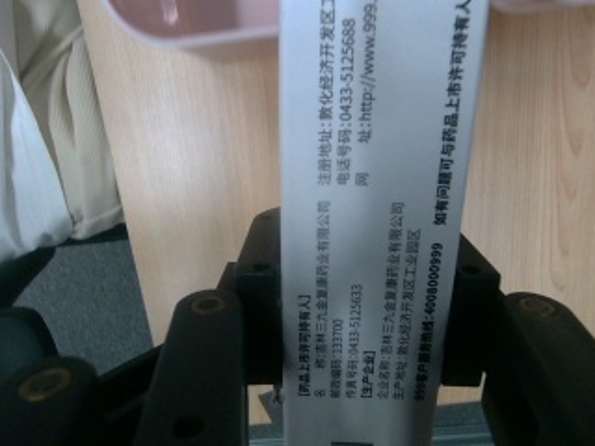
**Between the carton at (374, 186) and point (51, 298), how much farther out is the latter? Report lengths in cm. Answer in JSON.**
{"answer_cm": 93.3}

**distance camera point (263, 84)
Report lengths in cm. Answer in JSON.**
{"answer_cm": 28.4}

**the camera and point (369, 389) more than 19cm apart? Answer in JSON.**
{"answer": false}

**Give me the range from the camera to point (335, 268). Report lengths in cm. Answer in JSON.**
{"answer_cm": 7.0}

